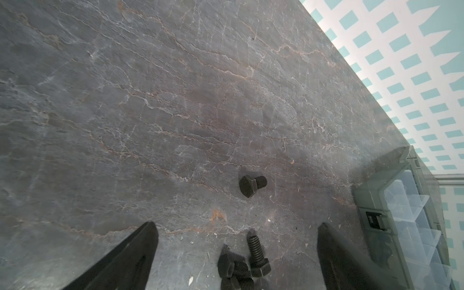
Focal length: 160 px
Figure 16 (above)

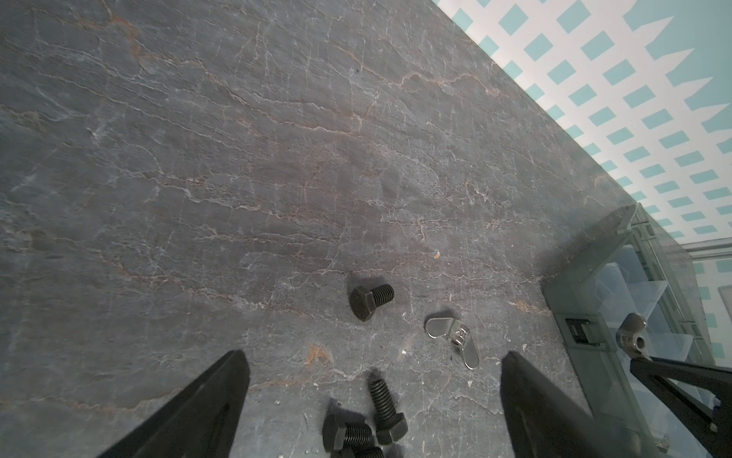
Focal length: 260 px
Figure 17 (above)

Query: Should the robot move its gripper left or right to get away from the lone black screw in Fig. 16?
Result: left
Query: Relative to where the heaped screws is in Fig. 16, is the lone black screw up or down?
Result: up
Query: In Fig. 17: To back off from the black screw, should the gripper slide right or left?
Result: right
